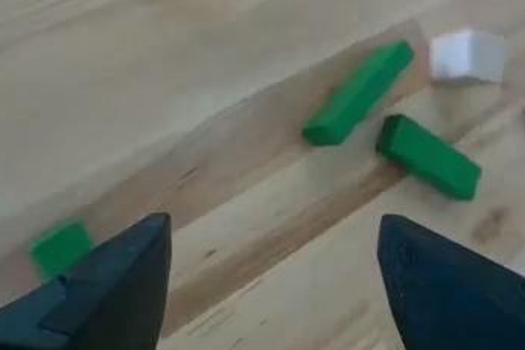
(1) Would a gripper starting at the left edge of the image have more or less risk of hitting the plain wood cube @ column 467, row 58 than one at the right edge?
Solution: less
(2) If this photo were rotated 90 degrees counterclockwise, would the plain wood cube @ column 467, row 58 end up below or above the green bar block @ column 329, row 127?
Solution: above
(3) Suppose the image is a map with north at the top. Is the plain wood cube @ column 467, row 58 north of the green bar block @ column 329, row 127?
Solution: yes
